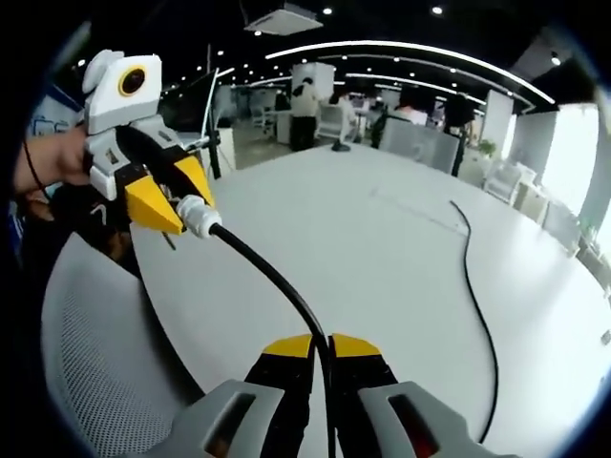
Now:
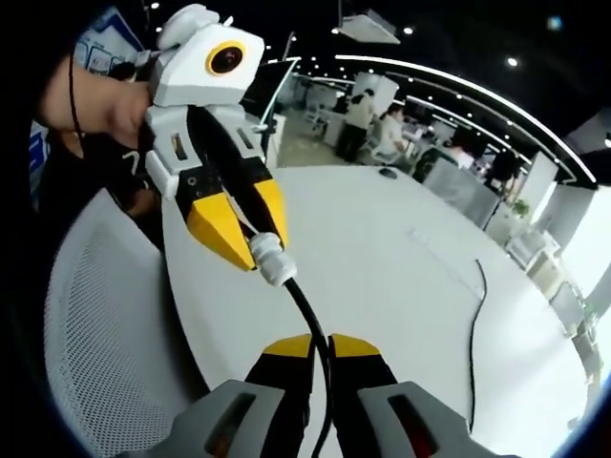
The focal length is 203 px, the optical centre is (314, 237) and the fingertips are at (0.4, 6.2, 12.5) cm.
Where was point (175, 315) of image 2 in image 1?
[159, 328]
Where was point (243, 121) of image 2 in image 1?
[162, 125]
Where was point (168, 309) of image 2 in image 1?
[153, 324]
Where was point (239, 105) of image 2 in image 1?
[157, 115]
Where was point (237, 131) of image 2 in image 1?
[157, 133]
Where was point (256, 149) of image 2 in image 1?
[174, 140]
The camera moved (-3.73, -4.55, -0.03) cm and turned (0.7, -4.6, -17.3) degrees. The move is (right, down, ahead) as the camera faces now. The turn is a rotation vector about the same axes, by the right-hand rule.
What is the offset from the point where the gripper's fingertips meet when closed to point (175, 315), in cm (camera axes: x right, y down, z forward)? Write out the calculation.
Same point in image 1: (159, 328)
Lens distortion: too large to triangulate
Depth by eye ~ 22.9 cm
Right of the camera ~ -20.4 cm
Down from the camera ~ 11.3 cm
Offset = (right, down, depth) - fingertips = (-20.4, 11.3, 22.9) - (0.4, 6.2, 12.5) = (-20.8, 5.1, 10.4) cm
Is that point where the fingertips would close? no
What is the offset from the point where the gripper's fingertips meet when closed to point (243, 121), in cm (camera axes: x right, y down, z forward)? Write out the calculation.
Same point in image 1: (162, 125)
Lens distortion: too large to triangulate
Depth by eye ~ 14.1 cm
Right of the camera ~ -5.9 cm
Down from the camera ~ -9.7 cm
Offset = (right, down, depth) - fingertips = (-5.9, -9.7, 14.1) - (0.4, 6.2, 12.5) = (-6.3, -15.9, 1.6) cm
Is that point where the fingertips would close? no
